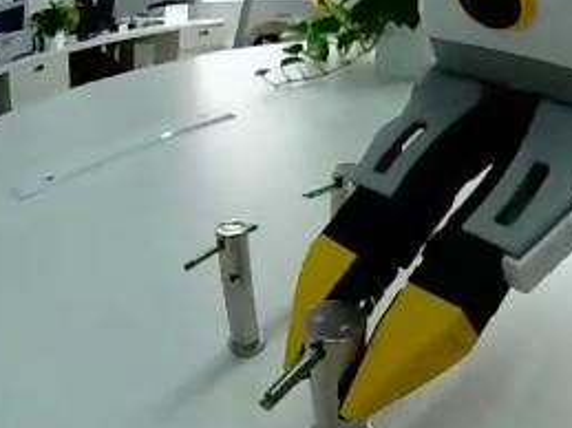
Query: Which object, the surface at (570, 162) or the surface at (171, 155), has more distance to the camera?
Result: the surface at (171, 155)
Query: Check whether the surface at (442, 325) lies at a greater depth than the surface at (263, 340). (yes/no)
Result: no
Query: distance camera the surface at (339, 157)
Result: 45.7 centimeters
